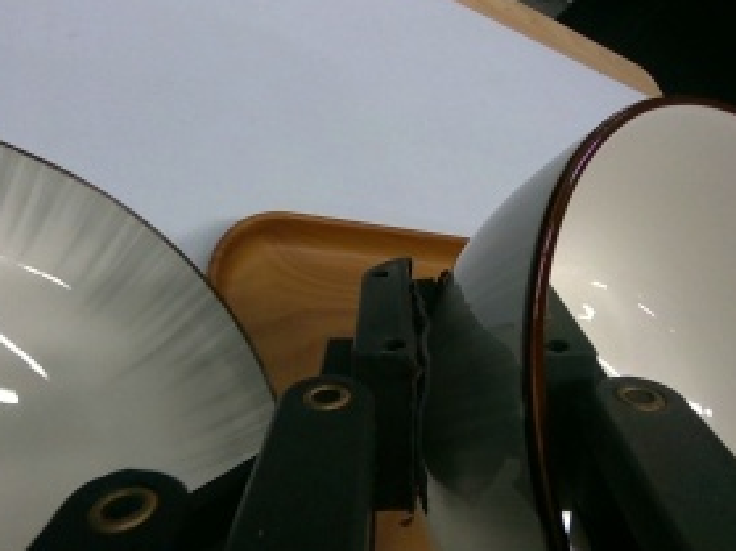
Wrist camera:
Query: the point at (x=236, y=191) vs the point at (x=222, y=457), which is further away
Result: the point at (x=236, y=191)
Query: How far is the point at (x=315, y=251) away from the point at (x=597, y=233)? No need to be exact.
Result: about 0.11 meters
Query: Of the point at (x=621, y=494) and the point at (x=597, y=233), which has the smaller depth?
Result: the point at (x=621, y=494)
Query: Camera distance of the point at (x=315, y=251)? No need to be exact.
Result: about 0.22 meters
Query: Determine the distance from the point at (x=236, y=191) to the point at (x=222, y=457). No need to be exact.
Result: about 0.11 meters
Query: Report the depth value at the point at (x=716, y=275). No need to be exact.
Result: about 0.17 meters
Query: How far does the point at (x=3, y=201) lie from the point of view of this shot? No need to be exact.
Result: about 0.15 meters
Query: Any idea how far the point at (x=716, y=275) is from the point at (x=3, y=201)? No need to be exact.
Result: about 0.20 meters
